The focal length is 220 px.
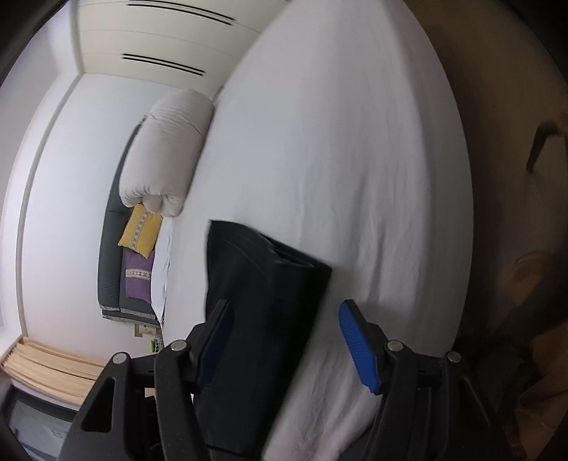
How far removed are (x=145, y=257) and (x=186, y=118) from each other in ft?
3.89

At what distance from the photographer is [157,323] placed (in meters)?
1.79

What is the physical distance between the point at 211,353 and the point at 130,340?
2.47m

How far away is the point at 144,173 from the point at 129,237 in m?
1.05

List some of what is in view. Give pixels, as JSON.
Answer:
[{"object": "pants", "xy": [263, 284]}]

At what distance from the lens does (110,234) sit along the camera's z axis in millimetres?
1520

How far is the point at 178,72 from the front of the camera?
1529 mm

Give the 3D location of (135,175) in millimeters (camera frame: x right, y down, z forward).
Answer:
(-638, -297, 747)

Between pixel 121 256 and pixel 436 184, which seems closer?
pixel 436 184

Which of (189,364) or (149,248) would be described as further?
(149,248)

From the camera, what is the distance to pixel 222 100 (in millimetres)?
894

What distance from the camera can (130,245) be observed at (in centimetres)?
149.8

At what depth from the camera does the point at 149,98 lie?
162.3 centimetres

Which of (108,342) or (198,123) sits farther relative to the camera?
(108,342)

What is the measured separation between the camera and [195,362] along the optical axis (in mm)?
74

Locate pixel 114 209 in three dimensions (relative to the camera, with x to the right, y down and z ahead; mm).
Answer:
(-1542, -322, 1528)

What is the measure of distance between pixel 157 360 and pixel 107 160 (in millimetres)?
2380

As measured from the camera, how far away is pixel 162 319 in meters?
1.38
